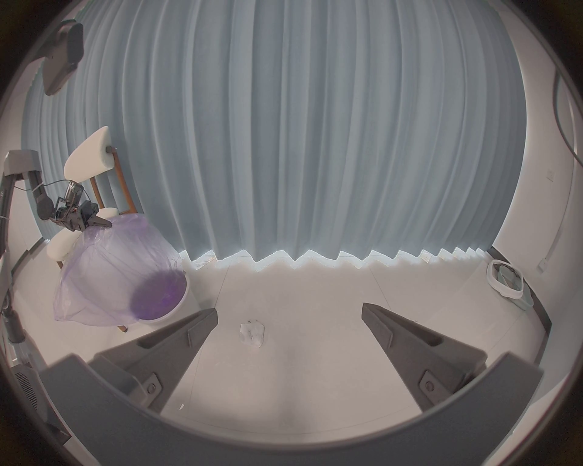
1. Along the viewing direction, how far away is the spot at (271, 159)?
60.7 cm
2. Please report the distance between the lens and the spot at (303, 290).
71.0 cm
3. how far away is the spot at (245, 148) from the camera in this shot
52.4 cm
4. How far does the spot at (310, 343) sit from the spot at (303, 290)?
25.6 cm
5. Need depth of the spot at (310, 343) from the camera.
48.9 cm
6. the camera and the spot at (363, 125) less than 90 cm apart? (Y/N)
Y
